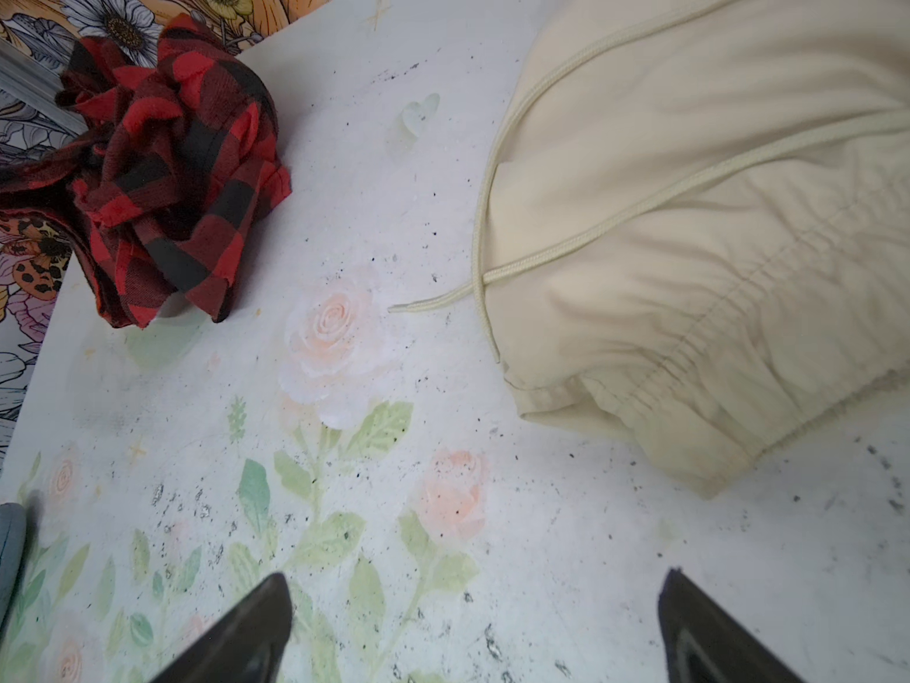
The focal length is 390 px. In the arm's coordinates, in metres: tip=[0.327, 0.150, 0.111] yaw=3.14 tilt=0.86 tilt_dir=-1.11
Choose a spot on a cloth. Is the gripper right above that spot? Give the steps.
Cloth: pixel (156, 193)
Spot straight below the gripper: (571, 540)
Error right in the image ≈ -0.272 m
Error up in the image ≈ 0.220 m
Image right, in the arm's axes = (cos(yaw), sin(yaw)) = (cos(3.14), sin(3.14)) = (-1.000, 0.002)
Image up, in the arm's axes = (-sin(yaw), cos(yaw)) = (-0.002, -1.000)
Move = error right × image right + error up × image up = -0.272 × (-1.000, 0.002) + 0.220 × (-0.002, -1.000) = (0.272, -0.221) m
Goal = tip + move = (0.327, 0.150) + (0.272, -0.221) = (0.599, -0.071) m
Length of the move = √(0.272² + (-0.221)²) = 0.350 m
Lined up (within 0.02 m)? 0.350 ≥ 0.02, so no
